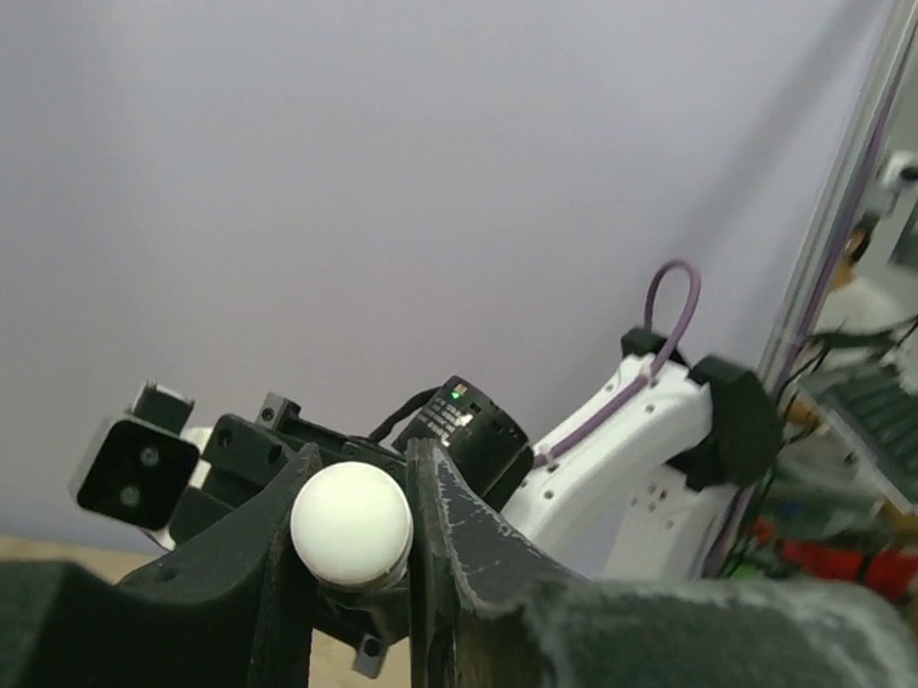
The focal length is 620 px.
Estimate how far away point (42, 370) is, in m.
0.75
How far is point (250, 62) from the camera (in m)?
0.65
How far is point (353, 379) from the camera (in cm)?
76.8
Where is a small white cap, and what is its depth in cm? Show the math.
Pixel: (350, 519)
Edge pixels: (341, 463), (362, 588)
Apparent size = √((362 − 341)² + (588 − 463)²) = 127 px
Actual size ≈ 1.9 cm
Distance = focal length × actual size ÷ apparent size = 620 × 1.9 ÷ 127 = 9.3 cm
